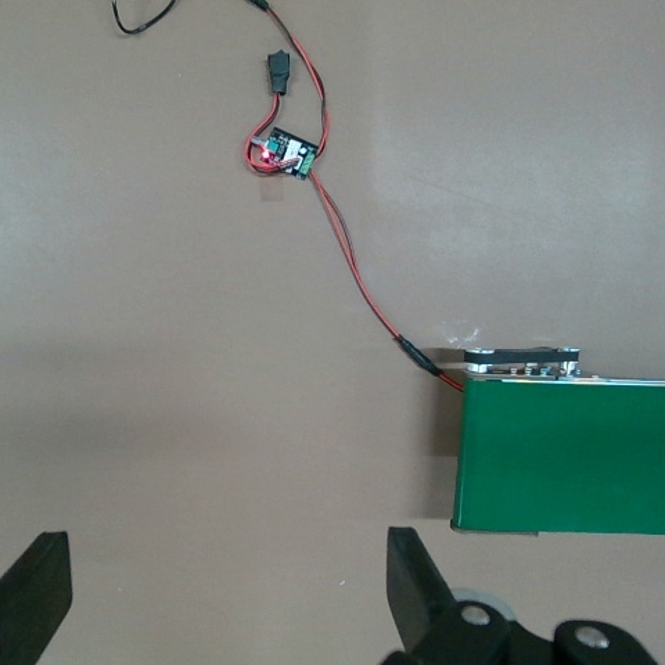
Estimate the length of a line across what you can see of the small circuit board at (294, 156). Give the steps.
Physical size ≈ 5.0 cm
Opposite edges: (266, 143), (312, 164)
Apparent size = √((312 - 266)² + (164 - 143)²) = 51 px
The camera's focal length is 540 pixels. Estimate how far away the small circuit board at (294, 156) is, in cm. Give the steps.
Depth = focal length × physical size / apparent size = 540 × 5.0 / 51 = 52.9 cm
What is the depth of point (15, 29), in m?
0.522
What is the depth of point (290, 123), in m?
0.532
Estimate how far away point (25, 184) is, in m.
0.542
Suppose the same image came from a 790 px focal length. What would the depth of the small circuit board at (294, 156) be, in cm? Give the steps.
Depth = focal length × physical size / apparent size = 790 × 5.0 / 51 = 77.5 cm
